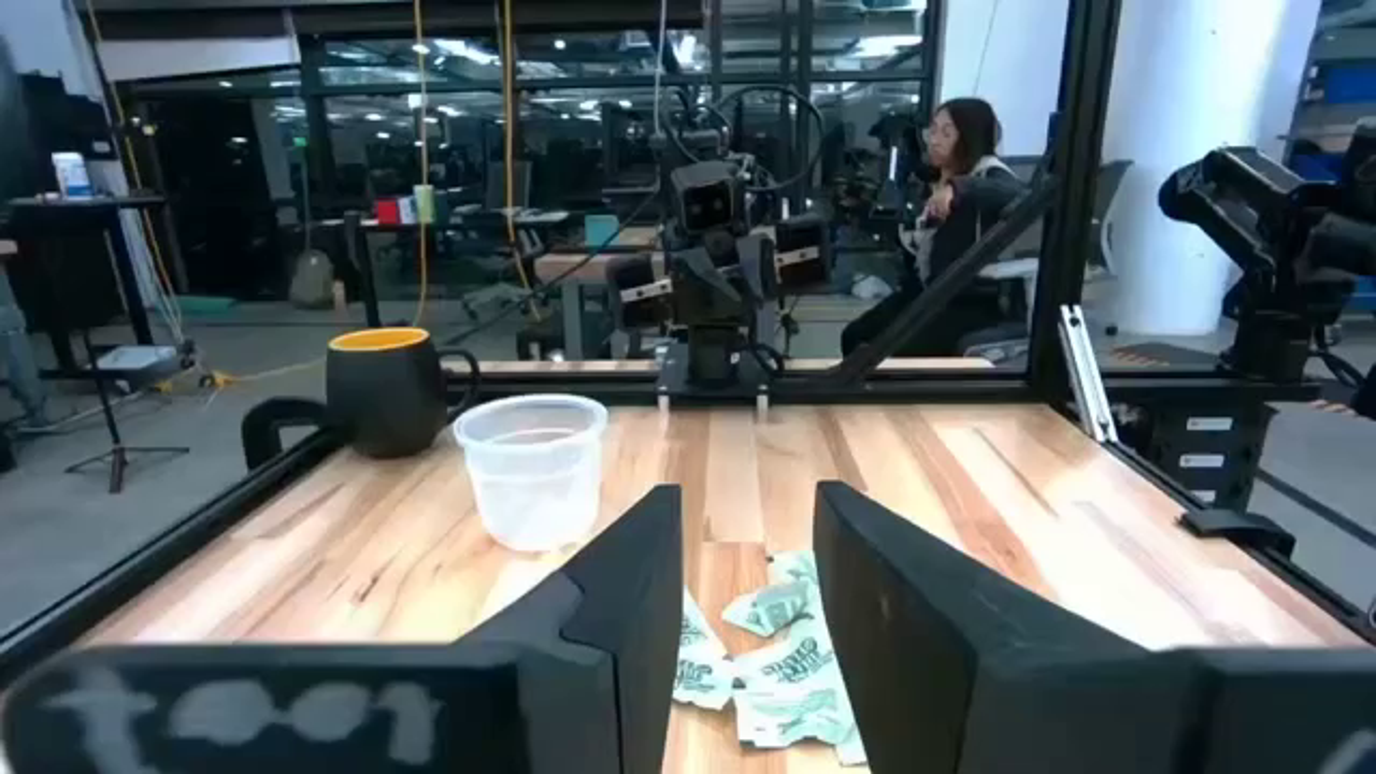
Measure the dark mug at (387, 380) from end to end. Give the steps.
True size ~ 12.2 cm
Endpoints: (387, 330), (387, 456)
Size in the image = 456 - 330 = 126 px
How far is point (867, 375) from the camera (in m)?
0.785
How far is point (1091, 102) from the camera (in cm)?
67.7
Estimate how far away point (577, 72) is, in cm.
427.3
